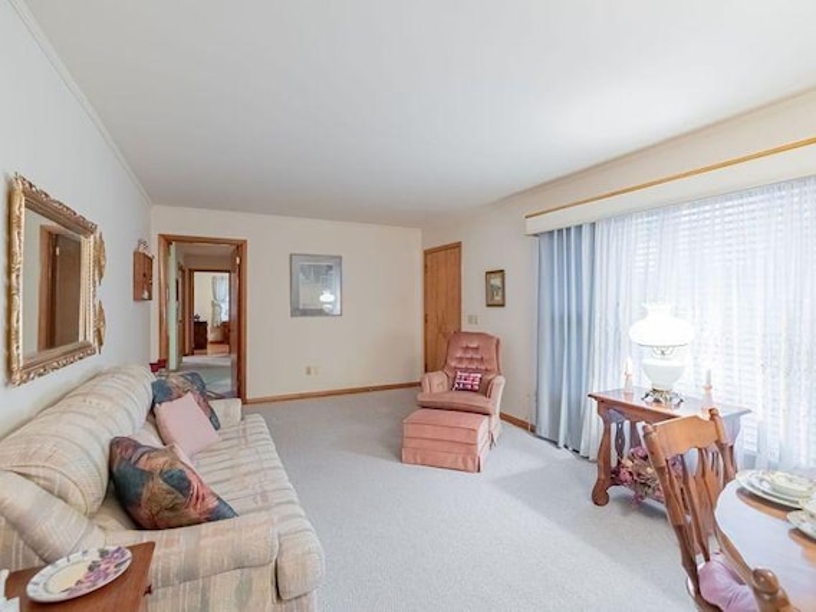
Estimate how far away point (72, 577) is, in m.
0.918
